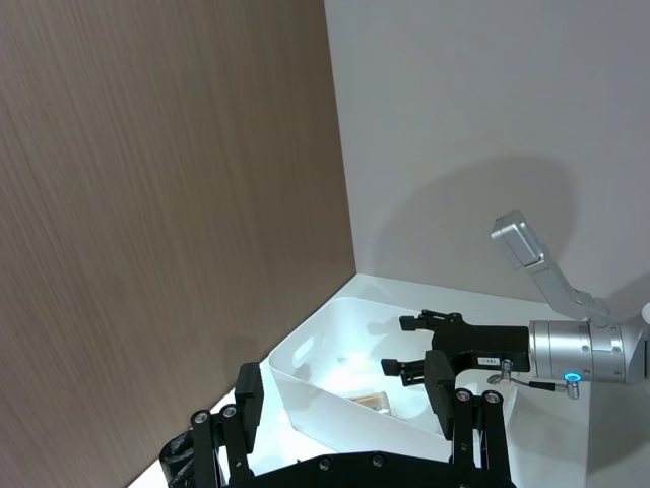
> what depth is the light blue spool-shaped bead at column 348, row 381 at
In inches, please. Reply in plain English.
I can't tell, because I don't see any light blue spool-shaped bead.
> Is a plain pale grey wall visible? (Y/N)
Y
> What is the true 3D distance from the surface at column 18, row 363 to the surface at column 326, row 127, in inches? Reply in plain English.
It's about 24.2 inches.
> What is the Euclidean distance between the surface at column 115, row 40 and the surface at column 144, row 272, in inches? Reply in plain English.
approx 10.8 inches
